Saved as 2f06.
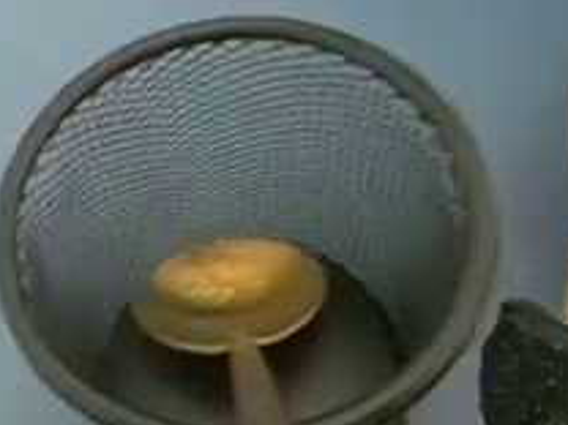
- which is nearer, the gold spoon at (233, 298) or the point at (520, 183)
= gold spoon at (233, 298)
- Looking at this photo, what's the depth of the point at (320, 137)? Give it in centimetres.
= 19.9
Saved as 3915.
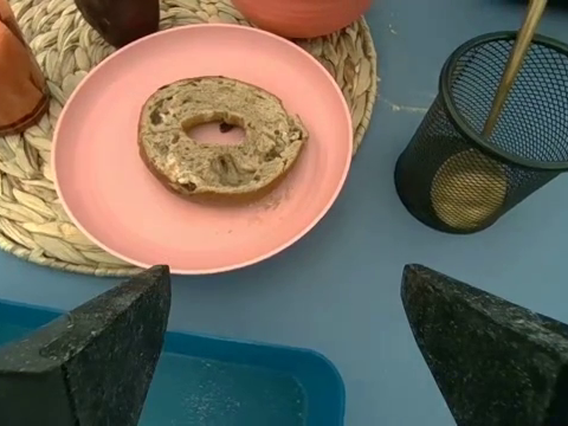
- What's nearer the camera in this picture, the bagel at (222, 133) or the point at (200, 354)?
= point at (200, 354)
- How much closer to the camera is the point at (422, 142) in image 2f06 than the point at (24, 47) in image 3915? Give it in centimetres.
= 6.9
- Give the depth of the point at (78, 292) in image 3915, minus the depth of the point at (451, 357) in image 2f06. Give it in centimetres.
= 9.3
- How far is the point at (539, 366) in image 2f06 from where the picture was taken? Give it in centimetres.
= 10.3
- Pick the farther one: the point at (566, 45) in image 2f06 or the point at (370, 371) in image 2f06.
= point at (566, 45) in image 2f06
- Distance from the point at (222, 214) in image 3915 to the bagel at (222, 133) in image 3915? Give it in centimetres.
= 6.3
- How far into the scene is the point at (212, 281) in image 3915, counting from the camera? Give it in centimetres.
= 25.3
